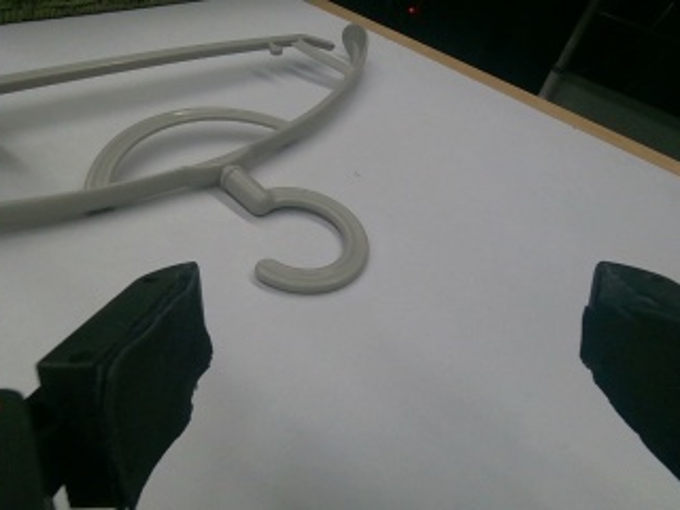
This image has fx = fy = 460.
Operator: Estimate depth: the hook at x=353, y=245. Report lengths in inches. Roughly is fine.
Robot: Roughly 9 in
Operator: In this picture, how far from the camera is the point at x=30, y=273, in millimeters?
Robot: Roughly 170 mm
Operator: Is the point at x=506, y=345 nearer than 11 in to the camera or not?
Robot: Yes
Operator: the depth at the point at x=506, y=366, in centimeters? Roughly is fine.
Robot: Roughly 19 cm
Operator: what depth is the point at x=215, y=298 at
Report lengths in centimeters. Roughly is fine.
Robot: Roughly 18 cm
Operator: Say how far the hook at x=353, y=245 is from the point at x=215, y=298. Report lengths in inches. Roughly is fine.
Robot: Roughly 3 in
